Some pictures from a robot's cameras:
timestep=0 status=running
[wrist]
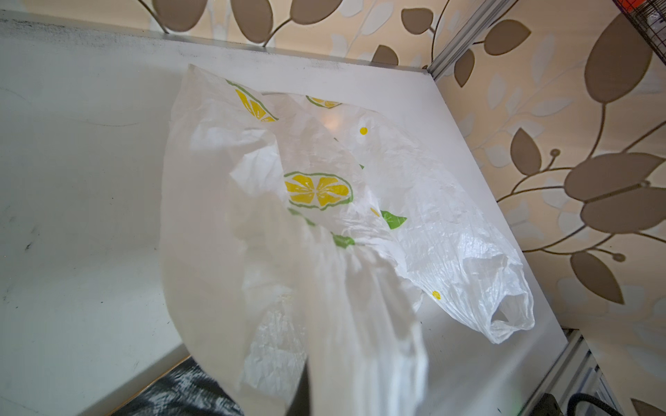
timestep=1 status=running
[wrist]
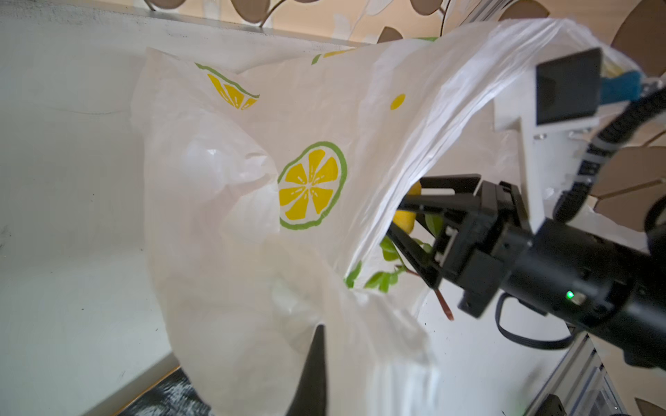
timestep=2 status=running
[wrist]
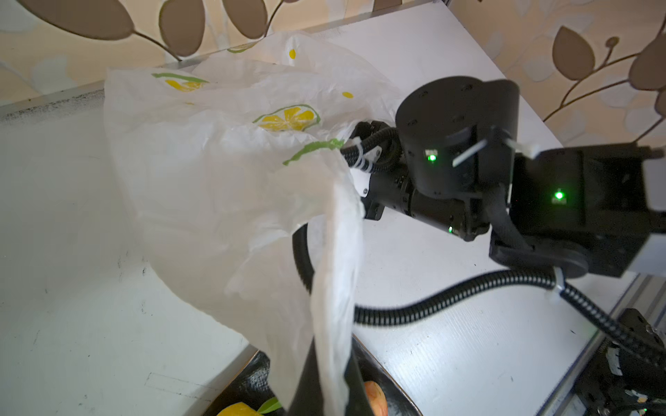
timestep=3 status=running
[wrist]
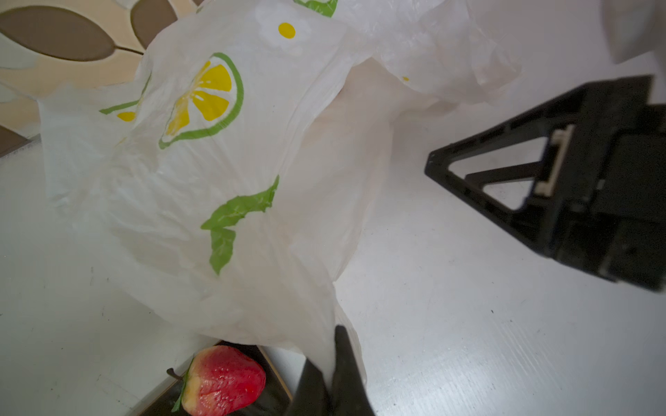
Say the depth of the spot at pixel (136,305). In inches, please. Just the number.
11.6

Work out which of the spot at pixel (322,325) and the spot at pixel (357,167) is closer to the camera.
spot at pixel (322,325)

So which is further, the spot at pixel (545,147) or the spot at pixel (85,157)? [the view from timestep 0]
spot at pixel (545,147)

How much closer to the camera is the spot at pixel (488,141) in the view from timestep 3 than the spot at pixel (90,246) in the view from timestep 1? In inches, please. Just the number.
3.9

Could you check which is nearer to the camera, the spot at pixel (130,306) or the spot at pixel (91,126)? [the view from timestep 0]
spot at pixel (130,306)

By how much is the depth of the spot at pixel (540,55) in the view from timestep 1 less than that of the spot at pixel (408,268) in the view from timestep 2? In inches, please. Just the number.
9.1

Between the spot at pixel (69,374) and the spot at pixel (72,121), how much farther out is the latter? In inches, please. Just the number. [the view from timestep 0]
2.6

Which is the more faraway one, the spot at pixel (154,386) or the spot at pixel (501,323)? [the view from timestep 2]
spot at pixel (501,323)

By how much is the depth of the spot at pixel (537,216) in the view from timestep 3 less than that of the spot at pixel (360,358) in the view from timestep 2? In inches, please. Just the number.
7.6

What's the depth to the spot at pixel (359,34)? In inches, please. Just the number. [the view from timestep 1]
20.2

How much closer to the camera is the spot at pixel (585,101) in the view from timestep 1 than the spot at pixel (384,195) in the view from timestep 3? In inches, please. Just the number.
7.0

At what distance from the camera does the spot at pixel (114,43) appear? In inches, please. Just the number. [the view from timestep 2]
13.6

